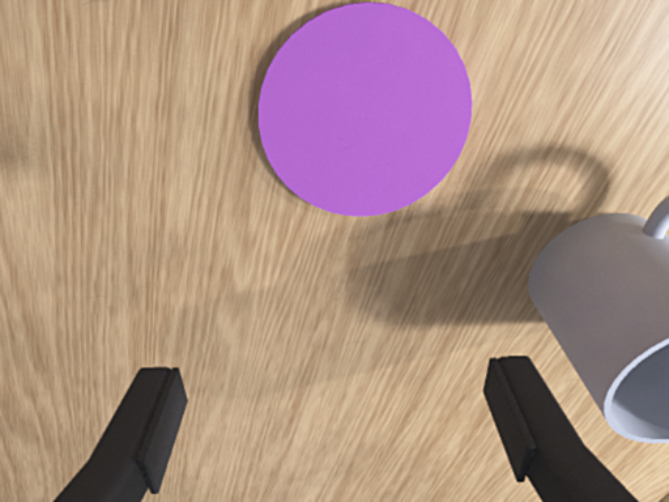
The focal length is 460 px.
Looking through the camera, the mug @ [613, 314] is about 20.9 centimeters away.
From the surface at [200, 290] to the mug @ [613, 314] it is 21.5 centimeters.
From where the picture was taken, the coaster @ [365, 109] is about 21.4 centimeters away.
Looking through the camera, the surface at [664, 249] is about 22.4 centimeters away.
From where the picture was taken, the surface at [472, 252] is about 26.6 centimeters away.
Out of the surface at [18, 5] and the surface at [0, 373], closest to the camera is the surface at [18, 5].
The depth of the surface at [200, 290] is 27.3 centimeters.
